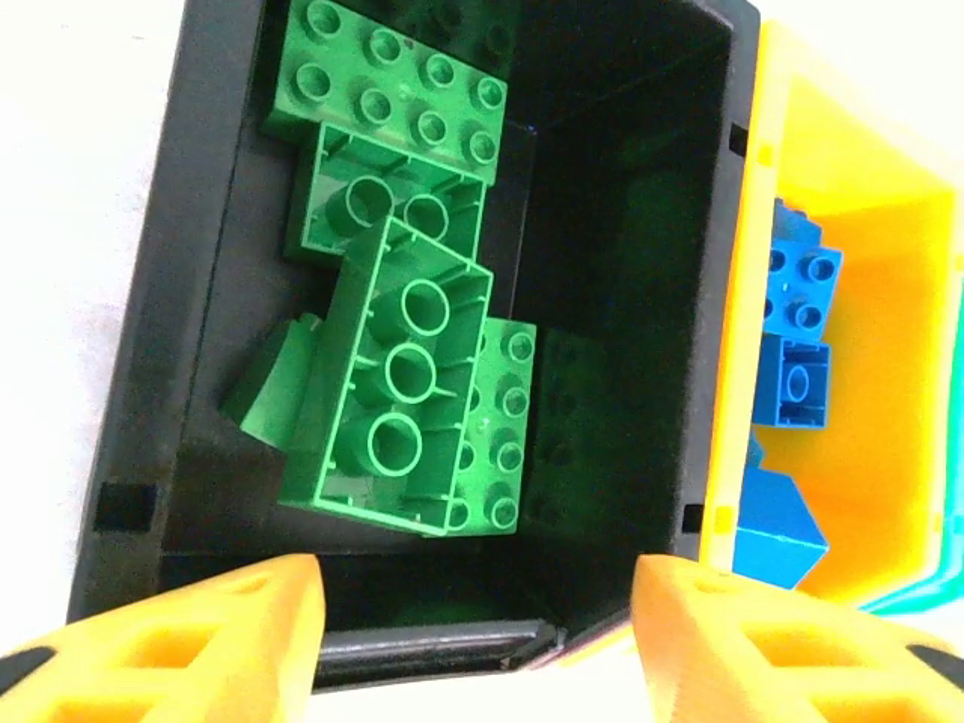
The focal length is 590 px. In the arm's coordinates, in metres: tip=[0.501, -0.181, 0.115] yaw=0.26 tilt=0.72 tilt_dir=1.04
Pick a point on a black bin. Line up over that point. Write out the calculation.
Black bin: at (151, 377)
Going straight down, the gripper lands at: (369, 527)
Offset right in the image ≈ -0.045 m
Offset up in the image ≈ 0.034 m
Image right, in the arm's axes = (cos(yaw), sin(yaw)) = (cos(0.26), sin(0.26)) = (0.966, 0.257)
Image up, in the arm's axes = (-sin(yaw), cos(yaw)) = (-0.257, 0.966)
Move = offset right × image right + offset up × image up = -0.045 × (0.966, 0.257) + 0.034 × (-0.257, 0.966) = (-0.052, 0.021) m
New position = tip + move = (0.501, -0.181) + (-0.052, 0.021) = (0.449, -0.160) m
Length of the move = √((-0.052)² + 0.021²) = 0.056 m
Already lined up (within 0.02 m)? 0.056 ≥ 0.02, so no
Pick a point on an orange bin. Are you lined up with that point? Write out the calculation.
Orange bin: at (889, 226)
Going straight down, the gripper lands at: (369, 527)
Offset right in the image ≈ 0.192 m
Offset up in the image ≈ 0.088 m
Image right, in the arm's axes = (cos(yaw), sin(yaw)) = (cos(0.26), sin(0.26)) = (0.966, 0.257)
Image up, in the arm's axes = (-sin(yaw), cos(yaw)) = (-0.257, 0.966)
Move = offset right × image right + offset up × image up = 0.192 × (0.966, 0.257) + 0.088 × (-0.257, 0.966) = (0.163, 0.134) m
New position = tip + move = (0.501, -0.181) + (0.163, 0.134) = (0.664, -0.047) m
Length of the move = √(0.163² + 0.134²) = 0.211 m
Lined up (within 0.02 m)? 0.211 ≥ 0.02, so no
